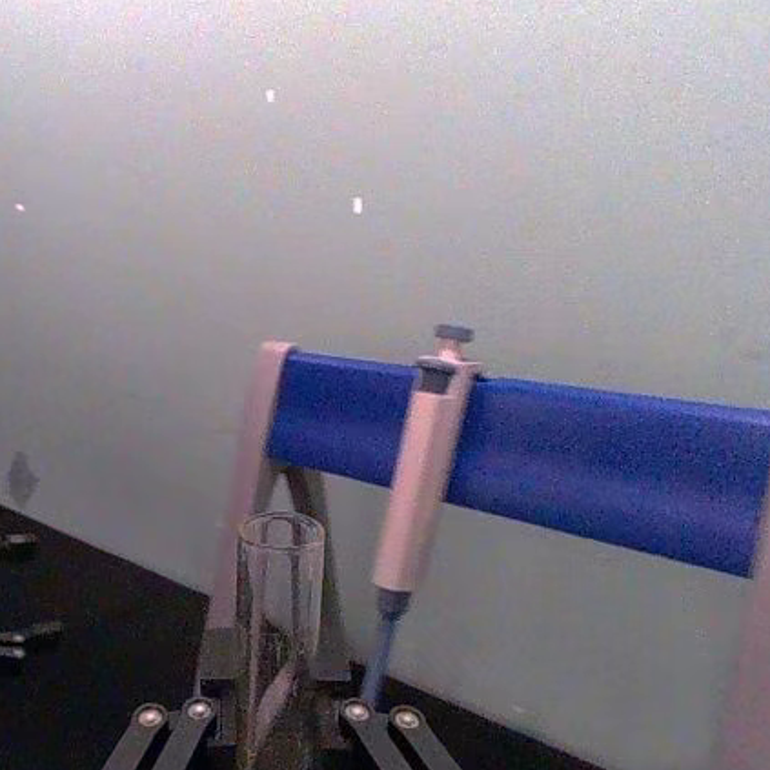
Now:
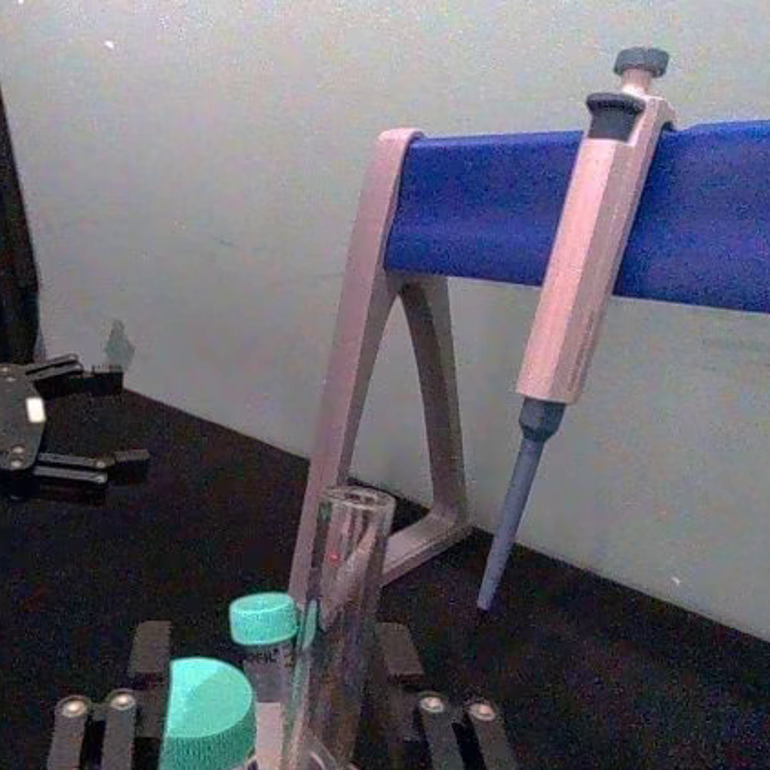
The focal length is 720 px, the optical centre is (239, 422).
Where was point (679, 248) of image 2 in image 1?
[490, 472]
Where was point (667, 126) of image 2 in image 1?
[478, 377]
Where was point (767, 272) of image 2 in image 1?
[548, 498]
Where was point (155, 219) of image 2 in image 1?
[61, 364]
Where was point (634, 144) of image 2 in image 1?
[452, 397]
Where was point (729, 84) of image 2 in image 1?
[527, 320]
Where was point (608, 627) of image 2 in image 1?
[464, 756]
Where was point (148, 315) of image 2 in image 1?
[51, 450]
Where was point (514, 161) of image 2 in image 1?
[368, 384]
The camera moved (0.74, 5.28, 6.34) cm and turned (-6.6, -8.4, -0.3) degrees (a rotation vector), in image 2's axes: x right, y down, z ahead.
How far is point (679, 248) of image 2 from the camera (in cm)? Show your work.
Same point in image 1: (490, 472)
Lens distortion: small
With the camera's turn undone = (490, 472) rotated by (6.6, 8.4, 0.3) degrees = (615, 391)
Shift in y = 391 - 248 = 143 px
Pixels from centre = 391 - 422 = -31 px
Depth = (focal length * move down - pixels from centre * move ahead) / shift = (720 * 5.28 - (-31) * 6.34) / 143 = (3801.6 - (-196.54)) / 143 = 3998.14 / 143 = 28.0 cm
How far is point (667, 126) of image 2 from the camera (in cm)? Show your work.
Same point in image 1: (478, 377)
Lens distortion: small
With the camera's turn undone = (478, 377) rotated by (6.6, 8.4, 0.3) degrees = (607, 289)
Shift in y = 289 - 126 = 163 px
Pixels from centre = 289 - 422 = -133 px
Depth = (focal length * move down - pixels from centre * move ahead) / shift = (720 * 5.28 - (-133) * 6.34) / 163 = (3801.6 - (-843.22)) / 163 = 4644.82 / 163 = 28.5 cm
